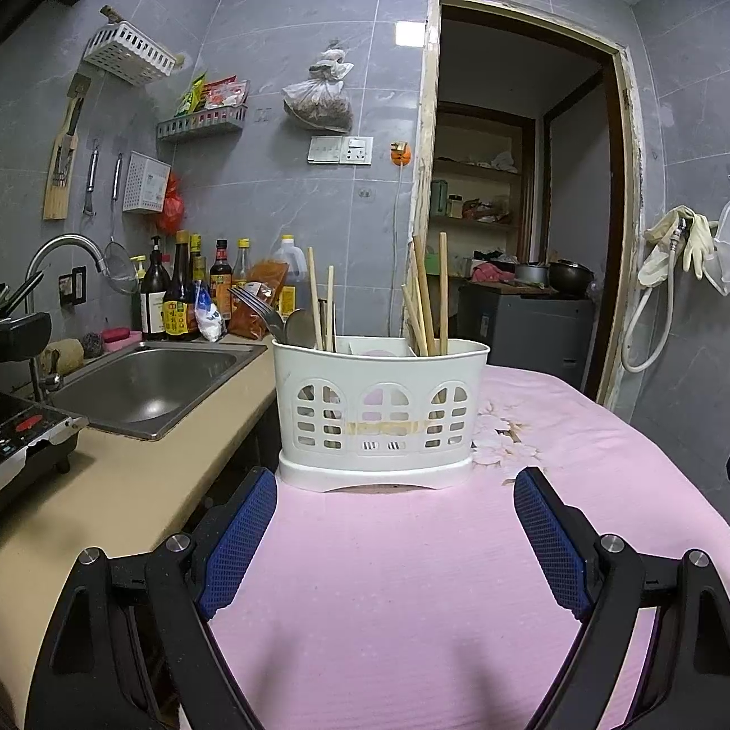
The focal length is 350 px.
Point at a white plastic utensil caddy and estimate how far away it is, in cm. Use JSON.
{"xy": [382, 416], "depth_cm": 27.4}
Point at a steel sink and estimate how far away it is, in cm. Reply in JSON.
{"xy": [149, 388], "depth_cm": 65.2}
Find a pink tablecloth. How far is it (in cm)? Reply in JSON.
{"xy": [390, 590], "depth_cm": 18.9}
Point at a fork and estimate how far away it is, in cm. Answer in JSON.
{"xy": [256, 308], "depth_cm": 27.9}
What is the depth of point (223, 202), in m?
0.802
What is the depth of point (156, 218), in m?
0.714
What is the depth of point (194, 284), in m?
0.698
